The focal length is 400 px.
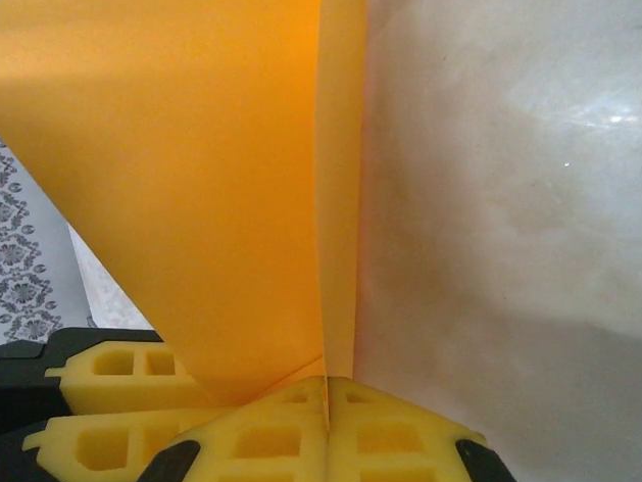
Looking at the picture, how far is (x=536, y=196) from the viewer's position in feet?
0.221

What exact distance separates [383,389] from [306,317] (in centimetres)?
3.3

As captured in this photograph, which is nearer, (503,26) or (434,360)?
(503,26)

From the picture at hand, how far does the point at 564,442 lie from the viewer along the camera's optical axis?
74mm

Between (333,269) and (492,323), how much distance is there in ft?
0.118

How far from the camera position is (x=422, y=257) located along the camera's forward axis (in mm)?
89

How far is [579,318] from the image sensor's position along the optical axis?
0.067 meters

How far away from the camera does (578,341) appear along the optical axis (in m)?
0.068

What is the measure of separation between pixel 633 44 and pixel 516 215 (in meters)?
0.029

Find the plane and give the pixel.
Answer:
(201, 181)

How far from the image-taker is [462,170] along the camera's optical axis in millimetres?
77

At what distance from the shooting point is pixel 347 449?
0.199 ft

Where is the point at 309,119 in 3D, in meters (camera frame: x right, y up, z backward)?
(-0.002, 0.026, -0.088)

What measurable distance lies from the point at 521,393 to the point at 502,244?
0.031m

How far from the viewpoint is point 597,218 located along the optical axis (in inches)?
2.41

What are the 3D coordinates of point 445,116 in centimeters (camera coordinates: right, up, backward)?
(2.4, 2.4, -7.7)

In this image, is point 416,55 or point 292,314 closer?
point 416,55
